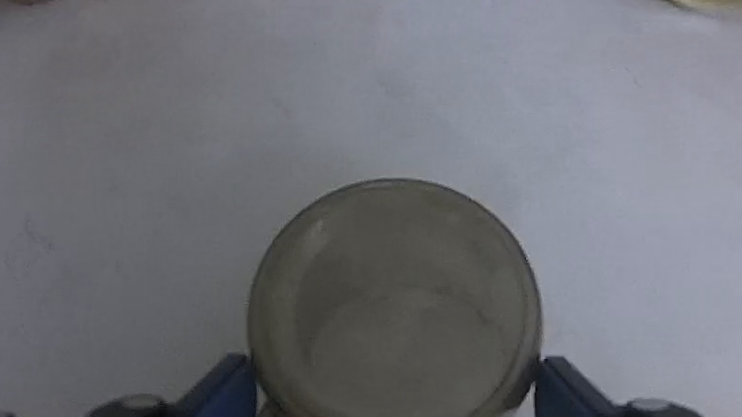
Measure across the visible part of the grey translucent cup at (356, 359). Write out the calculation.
True size ≈ 5.4 cm
Endpoints: (251, 348), (531, 378)
Apparent size = √((531 - 251)² + (378 - 348)²) = 282 px
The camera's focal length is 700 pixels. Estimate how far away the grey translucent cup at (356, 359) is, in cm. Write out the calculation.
Depth = focal length · true size / apparent size = 700 · 5.4 / 282 = 13.4 cm
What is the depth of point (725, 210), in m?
0.237
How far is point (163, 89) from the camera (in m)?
0.260
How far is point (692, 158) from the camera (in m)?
0.245
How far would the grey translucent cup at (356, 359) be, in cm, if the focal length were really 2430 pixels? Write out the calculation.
Depth = focal length · true size / apparent size = 2430 · 5.4 / 282 = 46.5 cm
